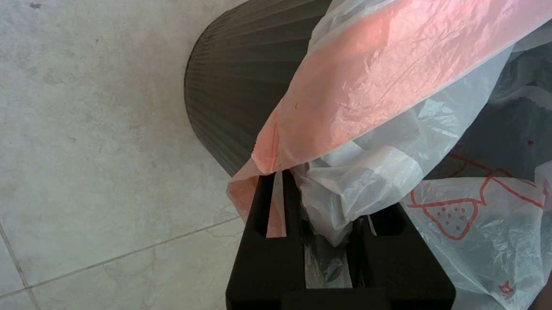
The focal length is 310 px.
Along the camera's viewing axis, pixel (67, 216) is 0.315 metres out.
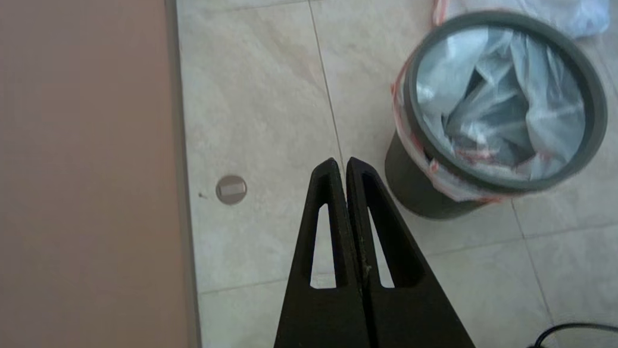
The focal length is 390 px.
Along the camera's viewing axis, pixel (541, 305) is 0.686 metres out.
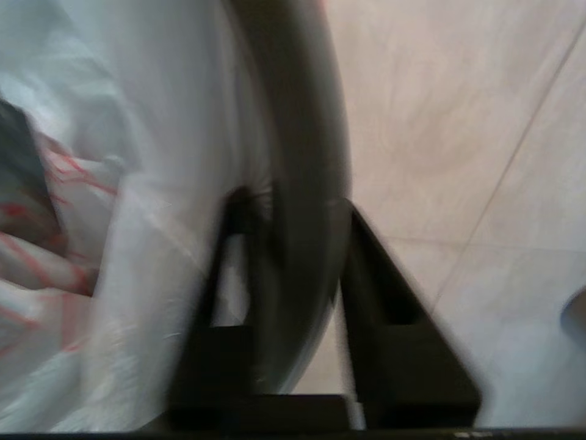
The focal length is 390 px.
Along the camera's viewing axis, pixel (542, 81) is 0.403 metres out.
